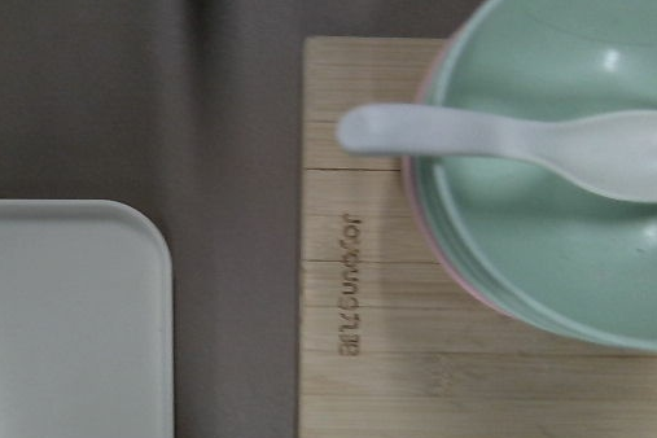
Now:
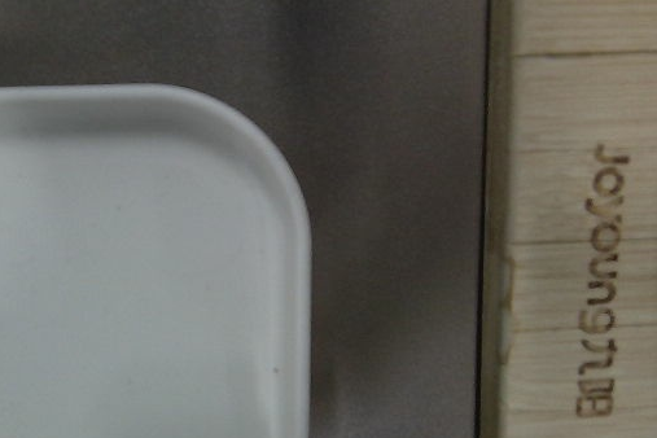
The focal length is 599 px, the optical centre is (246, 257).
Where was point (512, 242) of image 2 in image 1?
[303, 260]
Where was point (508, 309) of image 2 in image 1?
[302, 294]
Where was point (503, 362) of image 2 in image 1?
[300, 322]
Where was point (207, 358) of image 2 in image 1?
[149, 317]
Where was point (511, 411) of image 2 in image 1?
[304, 349]
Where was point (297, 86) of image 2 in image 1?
[201, 176]
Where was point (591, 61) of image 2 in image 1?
[340, 172]
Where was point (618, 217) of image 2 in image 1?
[357, 250]
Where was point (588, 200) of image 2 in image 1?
[341, 240]
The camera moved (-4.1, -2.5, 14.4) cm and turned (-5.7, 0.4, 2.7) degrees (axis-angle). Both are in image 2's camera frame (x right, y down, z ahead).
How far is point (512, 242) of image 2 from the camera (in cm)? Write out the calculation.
Match in image 1: (303, 260)
Lens distortion: small
Corrected for the turn = (303, 260) rotated by (5.7, -0.4, -2.7) degrees = (298, 198)
Disparity in x = 298 − 512 = -214 px
Pixels from centre = 298 − 246 = 52 px
Depth = (focal length × move right − pixels from centre × move ahead) ÷ disparity = (599 × (-4.1) − 52 × 14.4) ÷ (-214) = (-2455.9 − 748.8) ÷ (-214) = -3204.7 ÷ (-214) = 15.0 cm
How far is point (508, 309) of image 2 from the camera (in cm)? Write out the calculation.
Match in image 1: (302, 294)
Lens distortion: small
Corrected for the turn = (302, 294) rotated by (5.7, -0.4, -2.7) degrees = (298, 232)
Disparity in x = 298 − 508 = -210 px
Pixels from centre = 298 − 246 = 52 px
Depth = (focal length × move right − pixels from centre × move ahead) ÷ disparity = (599 × (-4.1) − 52 × 14.4) ÷ (-210) = (-2455.9 − 748.8) ÷ (-210) = -3204.7 ÷ (-210) = 15.3 cm
